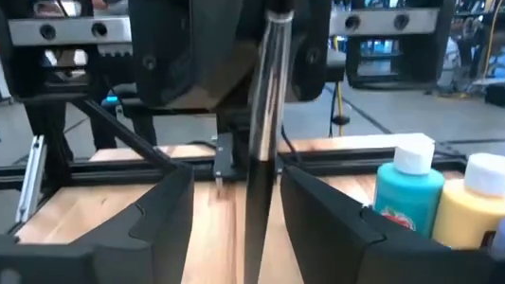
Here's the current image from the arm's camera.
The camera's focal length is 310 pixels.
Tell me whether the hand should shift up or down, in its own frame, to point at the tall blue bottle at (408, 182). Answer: down
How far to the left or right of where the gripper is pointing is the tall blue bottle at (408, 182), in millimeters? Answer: 149 to the right
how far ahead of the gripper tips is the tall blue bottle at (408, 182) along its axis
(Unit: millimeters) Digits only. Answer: 127
